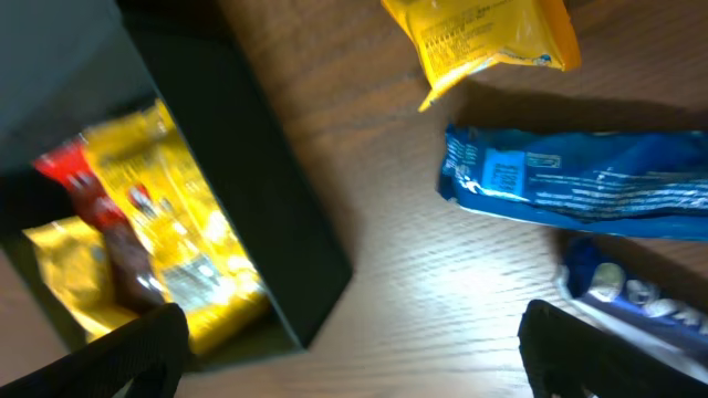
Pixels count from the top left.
The gap from the gripper tips to the yellow packet @ (470,34) is around 13.3 centimetres.
The gap from the gripper tips to the blue packet @ (603,182) is around 13.0 centimetres.
The gap from the gripper tips to the dark box @ (100,55) is around 17.4 centimetres.
